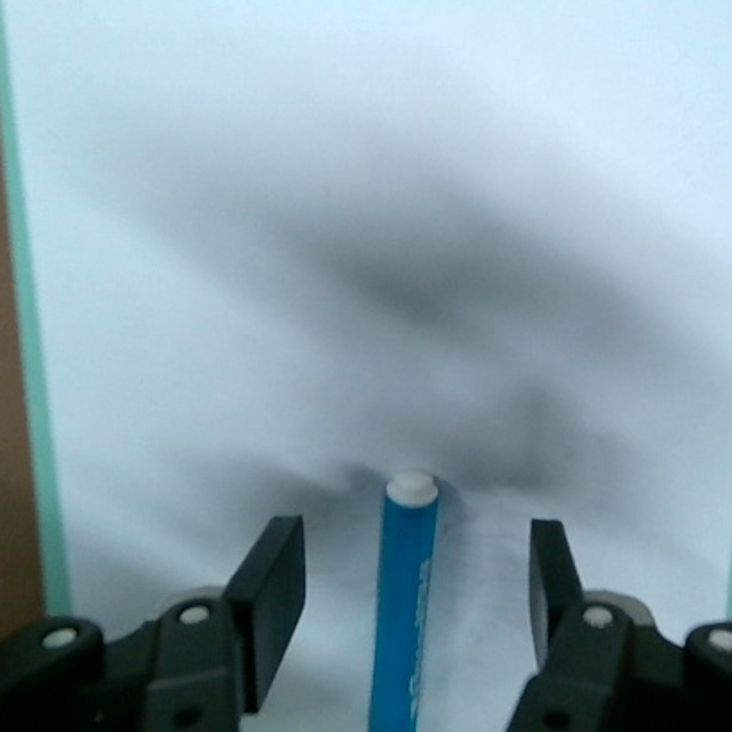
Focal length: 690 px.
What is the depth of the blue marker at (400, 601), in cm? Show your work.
True size ≈ 1.5 cm
Edge pixels: (377, 600), (427, 603)
Size in pixels = sqrt((427 - 377)^2 + (603 - 600)^2) = 50 px
Depth = focal length * true size / size in pixels = 690 * 1.5 / 50 = 20.7 cm
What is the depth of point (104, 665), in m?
0.108
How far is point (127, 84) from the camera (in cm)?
18.9
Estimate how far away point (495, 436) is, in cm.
20.7
